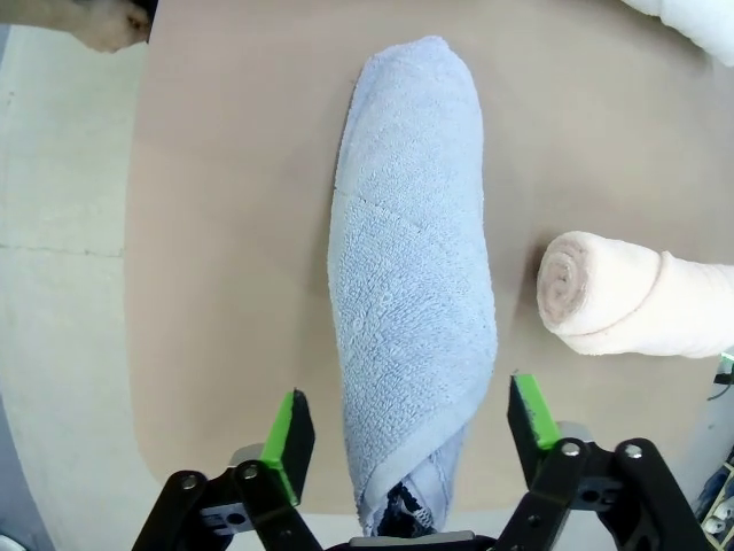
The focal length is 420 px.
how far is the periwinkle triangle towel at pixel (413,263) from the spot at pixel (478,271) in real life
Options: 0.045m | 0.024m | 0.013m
0.024m
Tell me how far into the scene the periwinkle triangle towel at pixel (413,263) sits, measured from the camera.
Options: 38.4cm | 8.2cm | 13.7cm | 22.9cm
13.7cm
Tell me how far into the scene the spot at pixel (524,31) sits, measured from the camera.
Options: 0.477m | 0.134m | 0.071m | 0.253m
0.253m
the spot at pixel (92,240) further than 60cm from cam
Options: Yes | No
Yes
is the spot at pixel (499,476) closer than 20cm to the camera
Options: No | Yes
No
